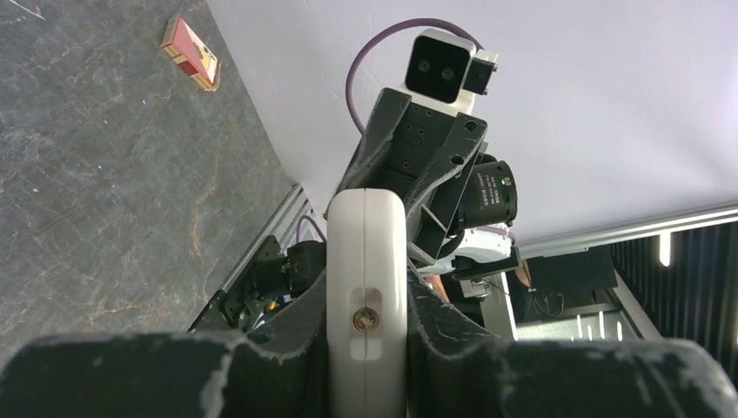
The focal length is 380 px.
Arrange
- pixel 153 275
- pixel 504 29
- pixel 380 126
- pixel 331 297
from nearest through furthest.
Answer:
pixel 331 297, pixel 380 126, pixel 153 275, pixel 504 29

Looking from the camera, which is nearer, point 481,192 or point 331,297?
point 331,297

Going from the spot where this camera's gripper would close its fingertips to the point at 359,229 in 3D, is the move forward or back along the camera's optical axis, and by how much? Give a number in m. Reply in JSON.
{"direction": "back", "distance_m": 0.065}

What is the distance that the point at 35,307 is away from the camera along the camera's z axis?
32.2cm

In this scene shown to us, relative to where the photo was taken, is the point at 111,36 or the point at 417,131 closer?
the point at 417,131

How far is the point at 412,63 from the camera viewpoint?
0.273 meters

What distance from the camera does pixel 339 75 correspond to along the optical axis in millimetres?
749

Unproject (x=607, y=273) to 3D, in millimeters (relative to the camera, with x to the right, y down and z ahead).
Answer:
(611, 167, 980)

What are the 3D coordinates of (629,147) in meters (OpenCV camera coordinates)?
(0.515, -0.126, 0.754)

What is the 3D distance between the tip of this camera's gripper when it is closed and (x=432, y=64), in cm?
17.7

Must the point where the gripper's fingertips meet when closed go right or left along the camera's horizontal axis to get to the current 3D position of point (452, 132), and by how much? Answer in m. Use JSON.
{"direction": "right", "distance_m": 0.052}

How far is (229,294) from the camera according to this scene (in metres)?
0.096

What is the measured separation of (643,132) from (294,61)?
0.705 metres

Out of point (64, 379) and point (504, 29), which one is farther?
point (504, 29)

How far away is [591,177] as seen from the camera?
79.4 centimetres

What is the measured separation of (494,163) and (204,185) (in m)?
0.430

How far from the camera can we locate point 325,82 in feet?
2.492

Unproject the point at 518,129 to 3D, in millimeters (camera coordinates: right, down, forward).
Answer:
(291, -164, 762)

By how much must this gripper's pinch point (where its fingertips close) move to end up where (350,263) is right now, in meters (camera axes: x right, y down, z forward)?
(-0.003, -0.007, -0.067)

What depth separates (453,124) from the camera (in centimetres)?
24.6

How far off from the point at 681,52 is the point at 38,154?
3.091 feet

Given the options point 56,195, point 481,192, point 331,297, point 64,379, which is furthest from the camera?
point 56,195

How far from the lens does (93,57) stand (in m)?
0.431

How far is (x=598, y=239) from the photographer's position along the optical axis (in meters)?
0.843

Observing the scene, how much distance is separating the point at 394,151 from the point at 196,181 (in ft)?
1.329

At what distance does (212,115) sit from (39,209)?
324 millimetres
